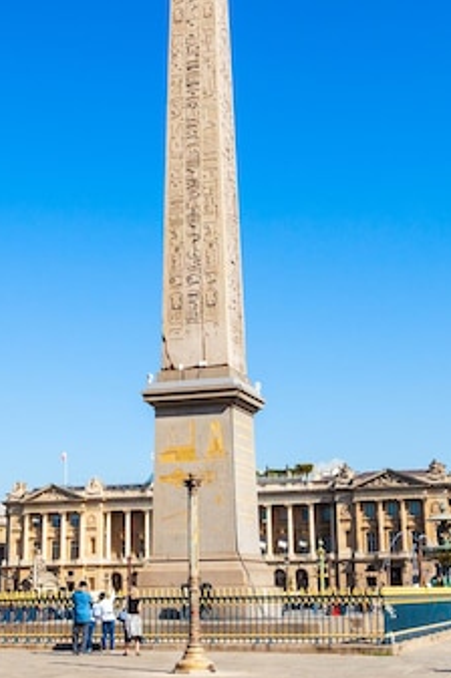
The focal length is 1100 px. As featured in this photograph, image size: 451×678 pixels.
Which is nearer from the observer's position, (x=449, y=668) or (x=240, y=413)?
(x=449, y=668)

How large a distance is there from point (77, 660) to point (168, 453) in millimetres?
6647

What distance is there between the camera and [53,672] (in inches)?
746

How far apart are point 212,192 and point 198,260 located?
1794 millimetres

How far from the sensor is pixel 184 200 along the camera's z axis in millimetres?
27839

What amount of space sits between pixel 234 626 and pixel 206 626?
0.77 metres

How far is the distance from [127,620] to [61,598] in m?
5.80

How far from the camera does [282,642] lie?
23.7m

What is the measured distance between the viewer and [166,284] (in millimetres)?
27713

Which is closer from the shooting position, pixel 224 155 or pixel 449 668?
pixel 449 668

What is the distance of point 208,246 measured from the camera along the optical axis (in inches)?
1077

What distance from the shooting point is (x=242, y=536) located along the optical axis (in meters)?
26.7

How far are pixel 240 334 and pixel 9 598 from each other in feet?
29.2

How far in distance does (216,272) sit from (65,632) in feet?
30.8

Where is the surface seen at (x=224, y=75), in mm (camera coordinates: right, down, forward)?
(-28, -7020, 29131)

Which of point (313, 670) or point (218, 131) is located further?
point (218, 131)

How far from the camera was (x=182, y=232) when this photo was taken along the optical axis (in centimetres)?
2769

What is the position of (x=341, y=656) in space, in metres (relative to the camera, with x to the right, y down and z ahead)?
(2.30, 6.33, 22.43)

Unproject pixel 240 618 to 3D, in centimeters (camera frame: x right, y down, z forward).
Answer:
(32, 620, 2483)

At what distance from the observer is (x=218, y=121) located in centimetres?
2806

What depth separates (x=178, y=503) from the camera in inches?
1050
